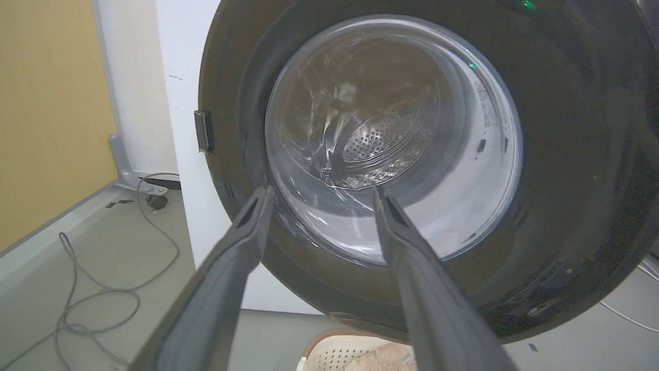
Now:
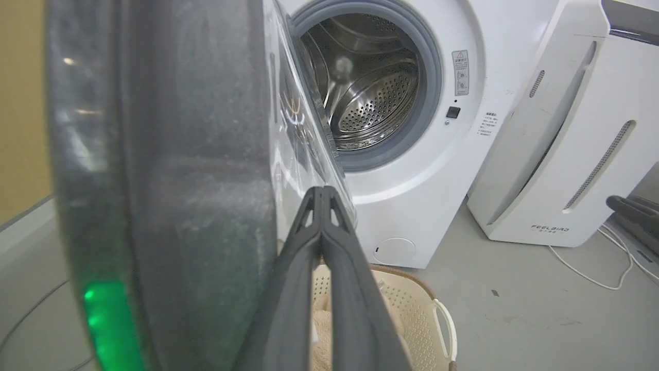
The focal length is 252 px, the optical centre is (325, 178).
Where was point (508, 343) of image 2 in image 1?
out of view
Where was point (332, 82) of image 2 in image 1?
[335, 110]
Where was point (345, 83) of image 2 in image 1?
[349, 110]
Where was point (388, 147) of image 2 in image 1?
[407, 187]
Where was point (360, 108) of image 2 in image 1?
[365, 136]
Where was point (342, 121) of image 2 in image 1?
[346, 151]
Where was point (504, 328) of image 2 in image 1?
out of view
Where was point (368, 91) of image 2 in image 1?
[373, 119]
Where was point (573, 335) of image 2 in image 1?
out of view
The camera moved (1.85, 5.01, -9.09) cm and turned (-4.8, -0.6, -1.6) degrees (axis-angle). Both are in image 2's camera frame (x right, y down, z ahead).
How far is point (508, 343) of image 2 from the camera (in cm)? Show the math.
In image 1: out of view, so can't triangulate
Depth by eye ≈ 59.7 cm
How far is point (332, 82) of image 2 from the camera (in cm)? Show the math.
In image 1: (335, 110)
Lens distortion: small
Corrected for the turn = (335, 110) rotated by (4.8, 0.6, 1.6) degrees = (340, 87)
Disparity in x = 340 − 332 = 8 px, too small to triangulate
Depth by eye ≈ 83.2 cm
